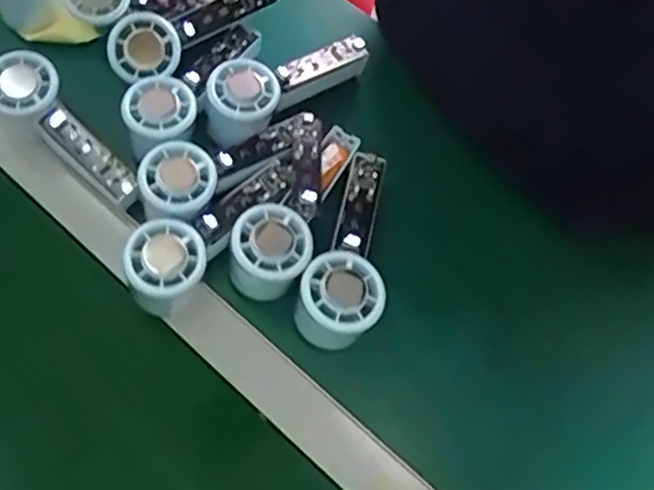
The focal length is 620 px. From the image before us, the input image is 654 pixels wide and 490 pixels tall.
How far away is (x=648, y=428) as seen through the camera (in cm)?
50.6

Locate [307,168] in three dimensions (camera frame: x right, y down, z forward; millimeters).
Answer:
(-18, -61, 483)

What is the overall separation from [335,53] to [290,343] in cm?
25.1

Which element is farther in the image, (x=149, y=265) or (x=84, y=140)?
(x=84, y=140)

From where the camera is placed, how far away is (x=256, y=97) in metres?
0.478

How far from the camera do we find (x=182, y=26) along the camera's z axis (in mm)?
492

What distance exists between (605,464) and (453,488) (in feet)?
0.363

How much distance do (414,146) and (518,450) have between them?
25.5cm

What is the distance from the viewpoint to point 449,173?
0.544 metres

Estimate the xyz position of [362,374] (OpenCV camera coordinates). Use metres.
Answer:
(0.025, 0.107, 0.549)

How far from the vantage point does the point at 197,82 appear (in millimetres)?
487

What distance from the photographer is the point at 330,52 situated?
0.527m

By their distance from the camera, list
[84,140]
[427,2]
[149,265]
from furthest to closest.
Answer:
[427,2], [84,140], [149,265]

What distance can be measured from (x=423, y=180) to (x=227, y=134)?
0.172 m

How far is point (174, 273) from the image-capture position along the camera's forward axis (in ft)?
1.390

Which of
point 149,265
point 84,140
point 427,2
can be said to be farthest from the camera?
point 427,2

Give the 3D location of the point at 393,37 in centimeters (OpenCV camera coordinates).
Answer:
(5.7, -19.0, 55.8)

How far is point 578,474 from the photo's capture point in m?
0.513

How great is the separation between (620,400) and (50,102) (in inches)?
19.43

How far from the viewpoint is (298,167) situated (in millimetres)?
485

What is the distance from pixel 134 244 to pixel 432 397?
0.928 ft

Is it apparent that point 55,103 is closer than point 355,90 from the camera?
Yes

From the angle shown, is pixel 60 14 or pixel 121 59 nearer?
pixel 121 59
